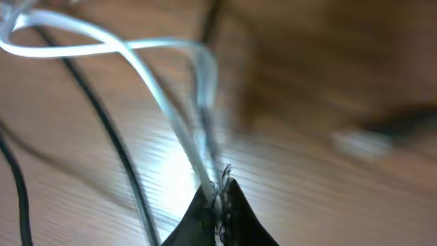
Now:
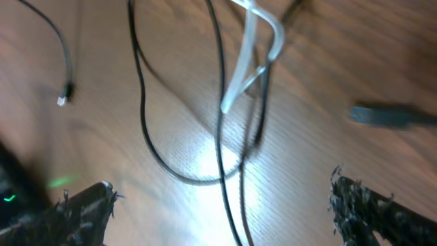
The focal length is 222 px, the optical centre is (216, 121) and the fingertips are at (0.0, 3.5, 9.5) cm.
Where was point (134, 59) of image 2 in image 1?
[3, 154]
